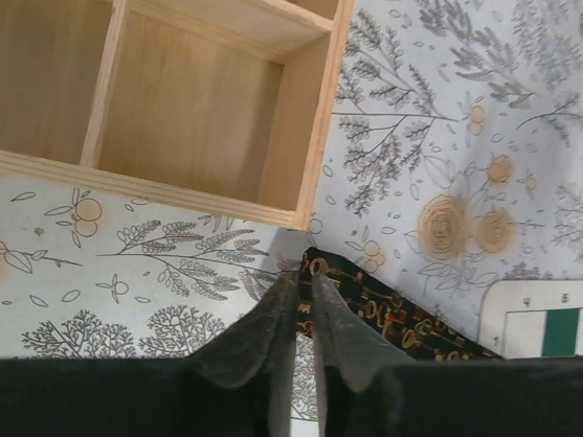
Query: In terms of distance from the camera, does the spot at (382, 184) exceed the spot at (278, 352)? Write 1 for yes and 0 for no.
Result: 1
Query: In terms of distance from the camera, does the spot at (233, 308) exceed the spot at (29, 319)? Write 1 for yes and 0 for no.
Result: 1
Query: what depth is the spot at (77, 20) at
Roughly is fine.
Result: The depth at the spot at (77, 20) is 18 centimetres.
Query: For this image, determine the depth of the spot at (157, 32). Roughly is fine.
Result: The picture puts the spot at (157, 32) at a depth of 20 centimetres.
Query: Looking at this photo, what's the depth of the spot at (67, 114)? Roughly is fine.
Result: The spot at (67, 114) sits 19 centimetres from the camera.
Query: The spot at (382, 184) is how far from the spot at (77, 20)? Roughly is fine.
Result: The direct distance between the spot at (77, 20) and the spot at (382, 184) works out to 16 centimetres.
